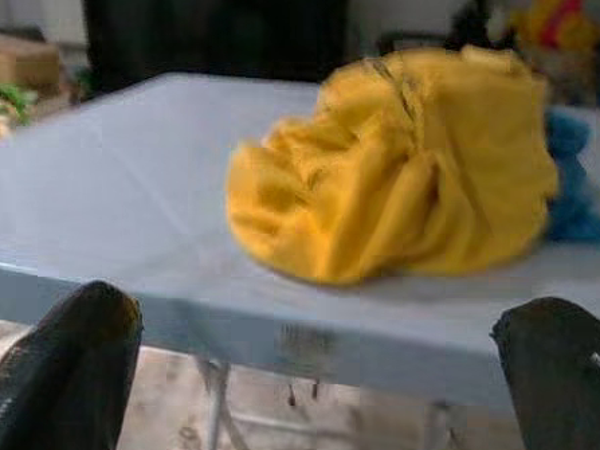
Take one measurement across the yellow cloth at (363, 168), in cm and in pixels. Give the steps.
Physical size ≈ 21.9 cm
Edges: (228, 180), (546, 152)
Apparent size = √((546 - 228)² + (180 - 152)²) = 319 px
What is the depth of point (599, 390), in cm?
7.1
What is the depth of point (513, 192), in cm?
35.3
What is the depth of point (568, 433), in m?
0.078
